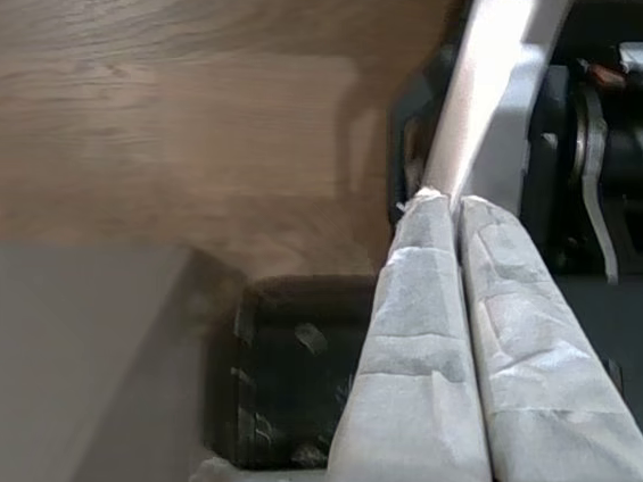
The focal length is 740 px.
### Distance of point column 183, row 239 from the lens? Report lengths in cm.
105.2 centimeters

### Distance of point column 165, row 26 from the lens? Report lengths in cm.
95.4 centimeters

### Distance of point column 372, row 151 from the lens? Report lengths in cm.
100.5 centimeters

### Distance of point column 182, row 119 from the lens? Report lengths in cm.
99.4 centimeters

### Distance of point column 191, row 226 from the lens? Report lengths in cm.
104.6 centimeters

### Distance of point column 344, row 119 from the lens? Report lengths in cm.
99.0 centimeters

